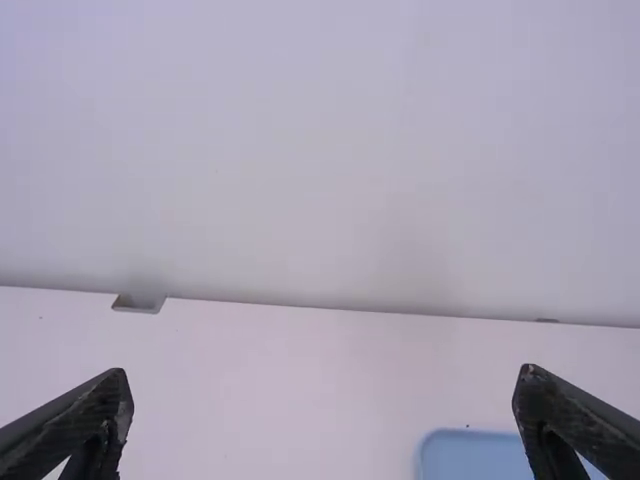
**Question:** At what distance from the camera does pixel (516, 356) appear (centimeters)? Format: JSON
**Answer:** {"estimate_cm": 49.9}

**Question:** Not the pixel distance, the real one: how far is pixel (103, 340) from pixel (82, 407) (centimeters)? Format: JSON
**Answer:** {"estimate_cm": 46.6}

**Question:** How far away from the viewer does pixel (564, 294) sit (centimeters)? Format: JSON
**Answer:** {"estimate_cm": 55.0}

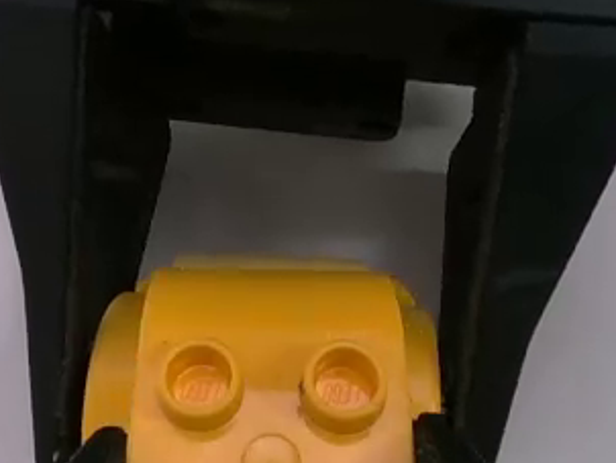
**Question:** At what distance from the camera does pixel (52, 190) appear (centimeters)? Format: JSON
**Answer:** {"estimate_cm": 12.1}

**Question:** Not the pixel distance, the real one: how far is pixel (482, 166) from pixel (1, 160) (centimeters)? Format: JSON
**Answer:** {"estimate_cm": 7.3}

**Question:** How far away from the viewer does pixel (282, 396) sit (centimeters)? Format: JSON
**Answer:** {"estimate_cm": 9.2}

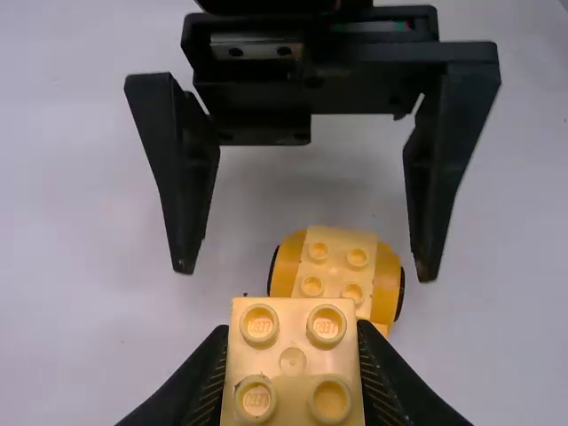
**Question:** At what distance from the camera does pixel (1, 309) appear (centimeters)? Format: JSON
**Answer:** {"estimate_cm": 18.1}

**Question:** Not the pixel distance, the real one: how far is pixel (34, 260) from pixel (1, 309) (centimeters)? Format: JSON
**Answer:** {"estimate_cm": 2.9}

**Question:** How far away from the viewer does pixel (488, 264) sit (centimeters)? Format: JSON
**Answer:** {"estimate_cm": 18.6}

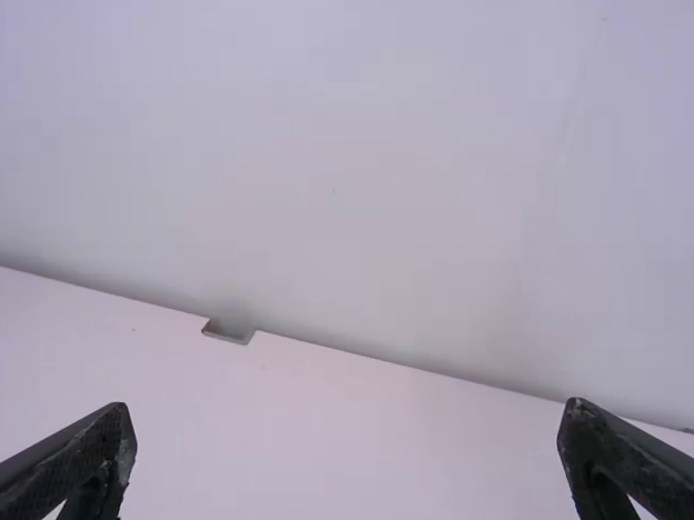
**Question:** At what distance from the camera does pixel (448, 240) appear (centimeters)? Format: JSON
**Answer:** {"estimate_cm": 47.2}

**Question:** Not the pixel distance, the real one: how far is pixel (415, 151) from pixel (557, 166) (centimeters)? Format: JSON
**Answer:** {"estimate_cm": 13.4}

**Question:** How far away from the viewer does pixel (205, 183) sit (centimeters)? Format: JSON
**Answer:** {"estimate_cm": 50.9}

